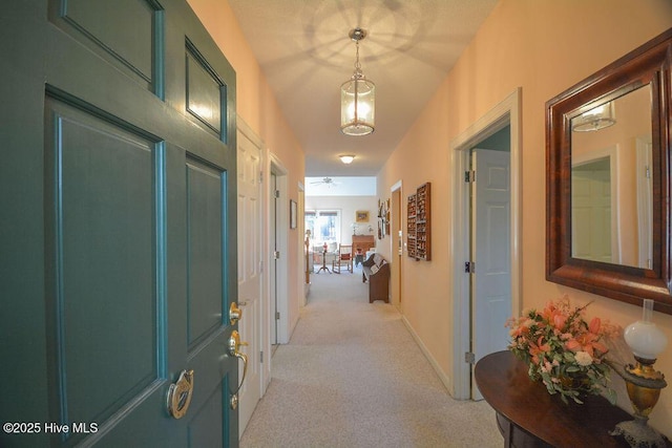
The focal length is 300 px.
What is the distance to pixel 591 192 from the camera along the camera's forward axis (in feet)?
3.48

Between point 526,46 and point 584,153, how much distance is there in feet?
2.28

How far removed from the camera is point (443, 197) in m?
2.54

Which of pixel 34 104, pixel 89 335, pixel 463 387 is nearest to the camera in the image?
pixel 34 104

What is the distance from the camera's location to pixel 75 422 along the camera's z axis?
19.0 inches

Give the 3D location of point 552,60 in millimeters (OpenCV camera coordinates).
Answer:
(911, -688, 1263)

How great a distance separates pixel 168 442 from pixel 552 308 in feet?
4.03

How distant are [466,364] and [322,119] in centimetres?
278

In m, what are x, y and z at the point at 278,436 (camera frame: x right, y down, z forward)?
(-0.37, 1.37, 1.93)

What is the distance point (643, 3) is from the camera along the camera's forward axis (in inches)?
34.3

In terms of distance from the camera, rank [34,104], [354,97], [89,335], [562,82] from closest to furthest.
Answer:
[34,104]
[89,335]
[562,82]
[354,97]

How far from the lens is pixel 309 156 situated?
17.2ft

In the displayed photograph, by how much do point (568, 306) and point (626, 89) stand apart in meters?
0.72

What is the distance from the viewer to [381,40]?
196 cm

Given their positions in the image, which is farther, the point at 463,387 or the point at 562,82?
the point at 463,387

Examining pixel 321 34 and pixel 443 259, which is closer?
pixel 321 34

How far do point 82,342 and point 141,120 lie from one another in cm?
43

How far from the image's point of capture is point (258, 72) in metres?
2.29

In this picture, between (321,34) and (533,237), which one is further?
(321,34)

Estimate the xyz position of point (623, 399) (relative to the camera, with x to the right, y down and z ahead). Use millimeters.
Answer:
(880, 537, 921)

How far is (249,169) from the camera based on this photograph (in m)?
2.11

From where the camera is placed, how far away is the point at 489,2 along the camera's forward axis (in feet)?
5.38

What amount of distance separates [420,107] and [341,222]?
26.7 feet
